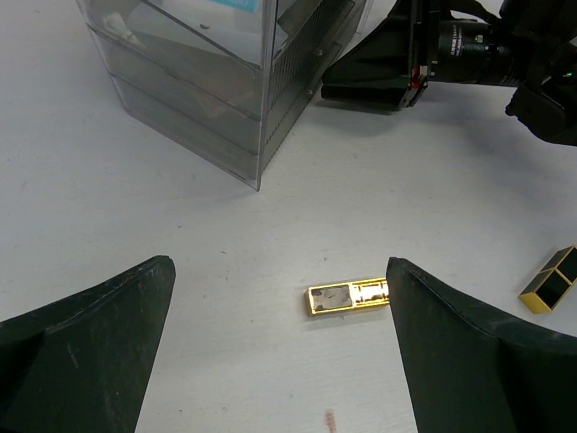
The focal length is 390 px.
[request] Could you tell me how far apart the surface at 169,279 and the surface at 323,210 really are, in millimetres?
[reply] 253 mm
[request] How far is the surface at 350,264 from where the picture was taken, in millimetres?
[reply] 370 mm
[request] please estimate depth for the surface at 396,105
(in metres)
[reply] 0.420 m
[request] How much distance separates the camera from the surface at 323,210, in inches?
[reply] 15.3 in
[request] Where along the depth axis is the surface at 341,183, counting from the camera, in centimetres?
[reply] 40.1 cm
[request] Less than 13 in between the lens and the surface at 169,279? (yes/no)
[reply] yes
